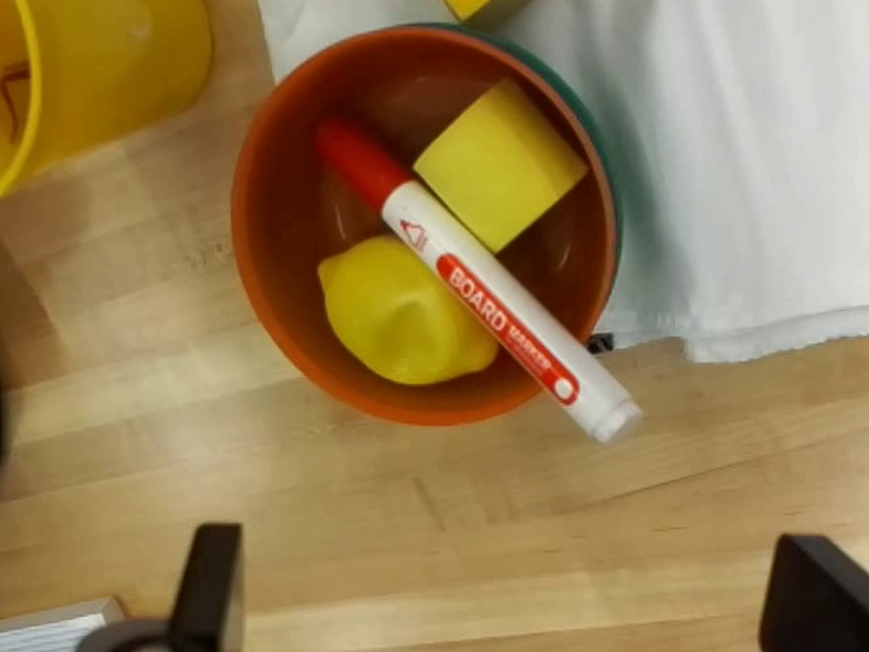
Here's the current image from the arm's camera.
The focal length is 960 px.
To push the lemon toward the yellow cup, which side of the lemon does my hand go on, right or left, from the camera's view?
Right
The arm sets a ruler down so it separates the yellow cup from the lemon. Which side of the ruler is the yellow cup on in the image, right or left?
Left
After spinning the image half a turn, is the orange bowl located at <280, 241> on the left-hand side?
No
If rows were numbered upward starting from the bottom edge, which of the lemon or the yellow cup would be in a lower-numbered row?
The lemon
